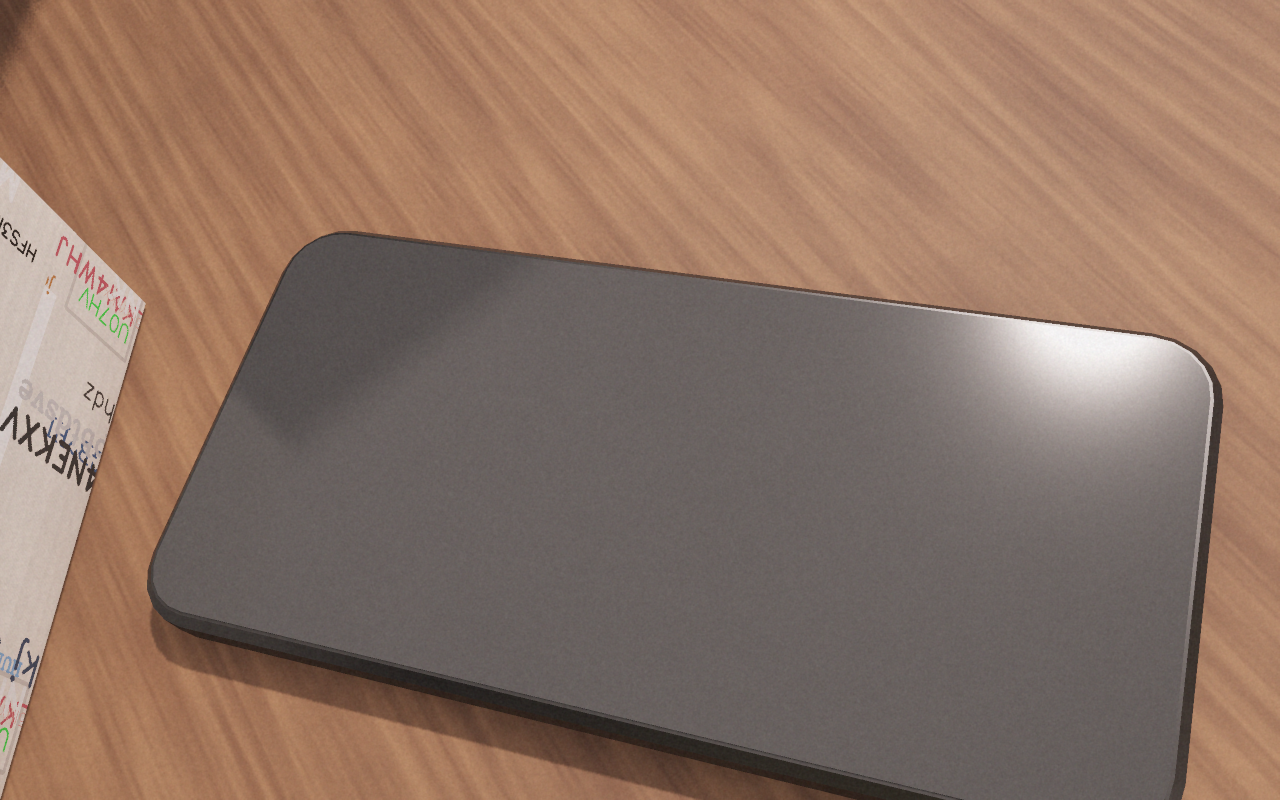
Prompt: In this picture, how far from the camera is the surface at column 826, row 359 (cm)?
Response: Approximately 19.9 centimetres.

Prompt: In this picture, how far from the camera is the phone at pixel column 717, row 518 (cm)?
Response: Approximately 19.0 centimetres.

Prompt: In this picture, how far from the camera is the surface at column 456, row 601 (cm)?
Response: Approximately 19.2 centimetres.

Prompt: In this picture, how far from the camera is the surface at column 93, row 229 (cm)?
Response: Approximately 25.4 centimetres.

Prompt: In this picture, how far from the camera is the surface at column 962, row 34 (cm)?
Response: Approximately 23.4 centimetres.

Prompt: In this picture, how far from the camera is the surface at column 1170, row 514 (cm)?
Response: Approximately 17.7 centimetres.

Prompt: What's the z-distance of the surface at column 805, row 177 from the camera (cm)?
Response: Approximately 22.6 centimetres.

